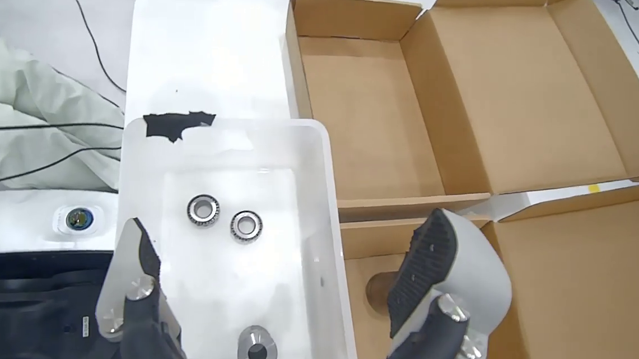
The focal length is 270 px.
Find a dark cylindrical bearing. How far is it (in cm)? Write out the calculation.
Pixel: (204, 209)
Edges: (187, 210), (219, 210)
Size in pixels = 219 − 187 = 32 px
Actual size ≈ 3.7 cm
Depth = focal length × actual size / size in pixels = 270 × 3.7 / 32 = 31.2 cm
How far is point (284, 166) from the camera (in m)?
0.357
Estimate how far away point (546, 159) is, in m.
0.316
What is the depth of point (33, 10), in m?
1.030
